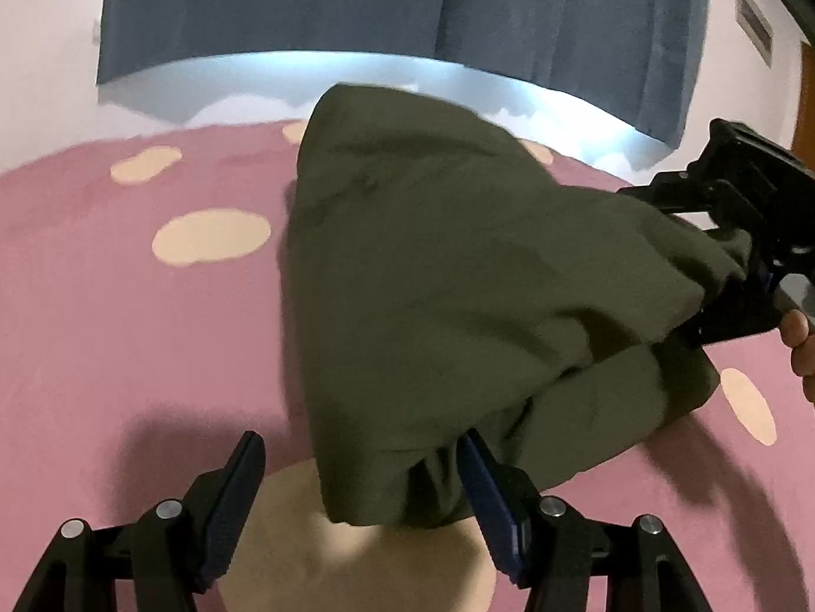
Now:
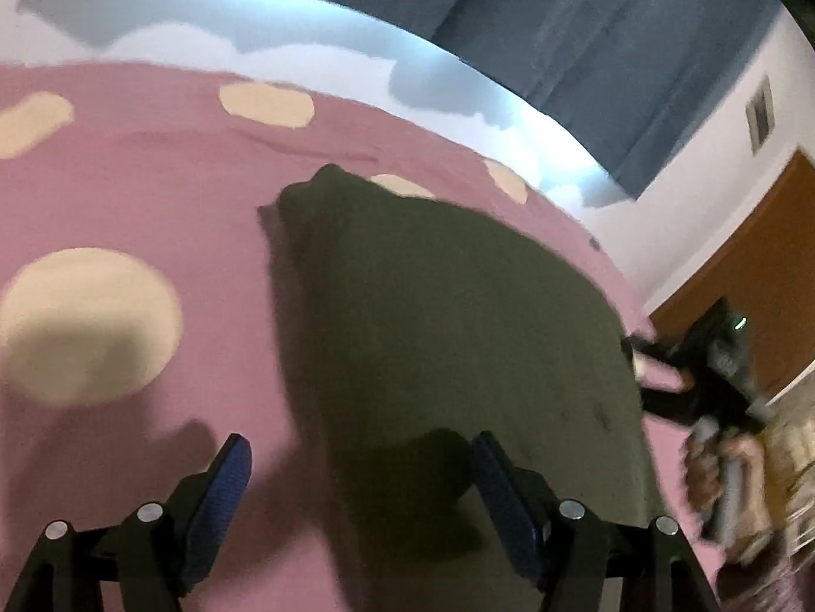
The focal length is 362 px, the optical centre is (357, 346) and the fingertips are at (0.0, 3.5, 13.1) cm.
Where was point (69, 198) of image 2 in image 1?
[195, 192]
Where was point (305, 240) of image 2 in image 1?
[350, 188]
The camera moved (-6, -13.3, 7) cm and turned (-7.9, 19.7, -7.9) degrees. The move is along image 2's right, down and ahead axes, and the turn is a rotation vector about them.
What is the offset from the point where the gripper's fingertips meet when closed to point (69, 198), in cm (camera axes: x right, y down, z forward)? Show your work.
Match in image 1: (195, 192)
Lens distortion: too large to triangulate
Estimated depth: about 14.8 cm
Right of the camera: about -16.9 cm
Down from the camera: about -8.6 cm
Offset = (right, down, depth) - fingertips = (-16.9, -8.6, 14.8) - (0.0, 3.5, 13.1) = (-16.9, -12.1, 1.7) cm
Would closing now pinch that exact spot? no
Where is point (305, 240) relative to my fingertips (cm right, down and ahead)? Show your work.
Match in image 1: (350, 188)
Lens distortion: too large to triangulate
Estimated depth: about 19.6 cm
Right of the camera: about -2.9 cm
Down from the camera: about -6.0 cm
Offset = (right, down, depth) - fingertips = (-2.9, -6.0, 19.6) - (0.0, 3.5, 13.1) = (-2.9, -9.5, 6.5) cm
Would closing now pinch that exact spot? no
